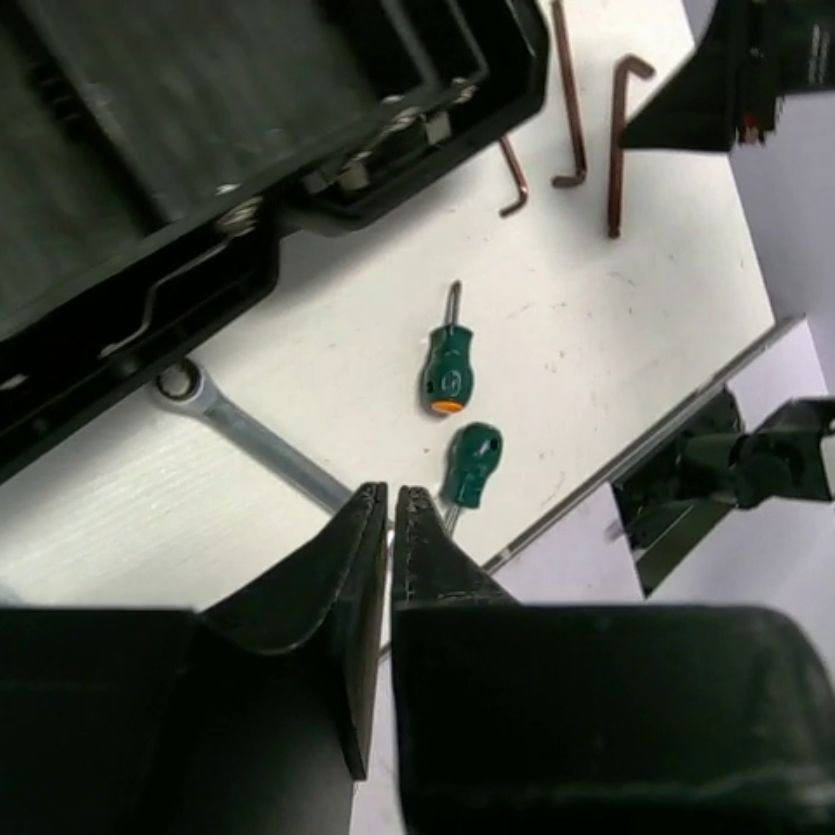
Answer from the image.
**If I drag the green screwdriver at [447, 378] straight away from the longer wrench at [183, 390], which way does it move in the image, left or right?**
right

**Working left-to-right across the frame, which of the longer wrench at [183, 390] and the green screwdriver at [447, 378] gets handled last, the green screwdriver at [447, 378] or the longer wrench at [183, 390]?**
the green screwdriver

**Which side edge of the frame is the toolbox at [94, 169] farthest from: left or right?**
right

